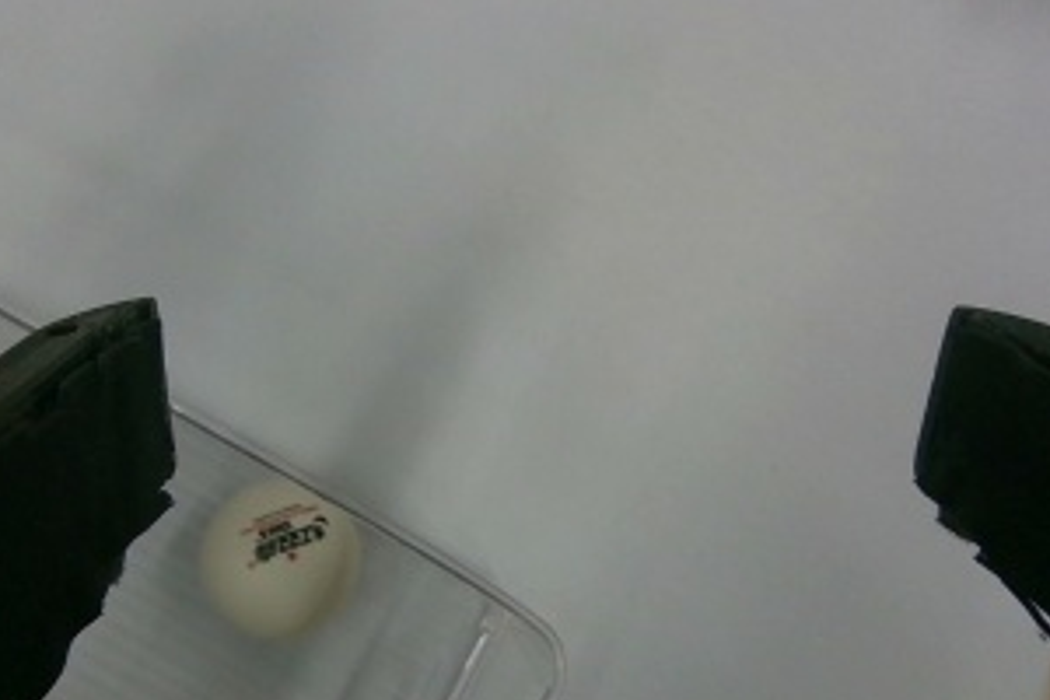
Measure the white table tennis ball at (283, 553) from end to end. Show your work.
True size ≈ 3.4 cm
Edge pixels: (224, 613), (331, 506)
Size in the image = √((331 - 224)² + (613 - 506)²) = 151 px
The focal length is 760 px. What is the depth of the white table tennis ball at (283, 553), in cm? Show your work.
Depth = focal length × true size / size in the image = 760 × 3.4 / 151 = 17.1 cm
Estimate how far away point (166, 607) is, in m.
0.213
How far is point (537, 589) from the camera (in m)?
0.226
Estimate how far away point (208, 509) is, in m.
0.219
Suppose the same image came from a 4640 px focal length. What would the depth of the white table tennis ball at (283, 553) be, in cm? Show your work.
Depth = focal length × true size / size in the image = 4640 × 3.4 / 151 = 104.5 cm
